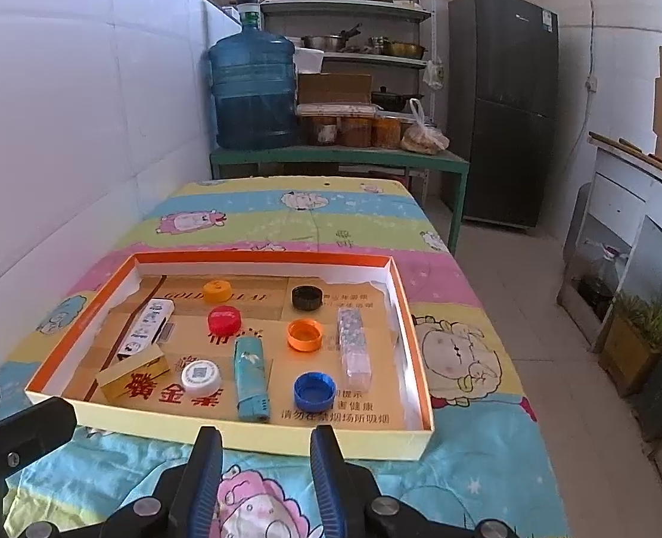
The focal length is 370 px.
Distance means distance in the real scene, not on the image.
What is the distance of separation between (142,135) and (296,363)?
56.3 cm

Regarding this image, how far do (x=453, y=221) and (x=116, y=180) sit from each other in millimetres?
1026

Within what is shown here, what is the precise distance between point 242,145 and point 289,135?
0.150 meters

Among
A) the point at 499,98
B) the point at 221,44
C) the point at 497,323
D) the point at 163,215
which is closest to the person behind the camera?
the point at 163,215

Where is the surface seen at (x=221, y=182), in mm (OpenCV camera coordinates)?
(-240, -205, 794)

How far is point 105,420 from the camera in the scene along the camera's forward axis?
20.2 centimetres

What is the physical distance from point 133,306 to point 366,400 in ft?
0.842

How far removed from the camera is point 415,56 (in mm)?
1835

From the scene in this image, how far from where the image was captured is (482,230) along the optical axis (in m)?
2.092

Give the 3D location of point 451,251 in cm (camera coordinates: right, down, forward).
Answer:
(43.6, -7.5, 127.8)

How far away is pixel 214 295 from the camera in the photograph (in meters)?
0.354

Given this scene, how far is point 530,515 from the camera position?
175 millimetres

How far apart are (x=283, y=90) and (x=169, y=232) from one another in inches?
29.04

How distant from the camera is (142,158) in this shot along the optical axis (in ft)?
1.988

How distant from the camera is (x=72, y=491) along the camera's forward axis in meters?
0.160

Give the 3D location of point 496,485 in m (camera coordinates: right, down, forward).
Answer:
(0.119, 0.136, 0.197)

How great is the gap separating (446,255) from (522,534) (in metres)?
0.376

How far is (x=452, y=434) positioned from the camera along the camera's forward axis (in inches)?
9.26

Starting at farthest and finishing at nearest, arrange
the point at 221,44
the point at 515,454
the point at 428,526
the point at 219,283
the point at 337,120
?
the point at 337,120 → the point at 221,44 → the point at 219,283 → the point at 515,454 → the point at 428,526

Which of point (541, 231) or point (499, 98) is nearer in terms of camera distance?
point (499, 98)

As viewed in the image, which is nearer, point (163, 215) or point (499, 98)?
point (163, 215)

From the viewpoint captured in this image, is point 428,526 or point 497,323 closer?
point 428,526

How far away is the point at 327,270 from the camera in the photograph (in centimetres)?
40.0
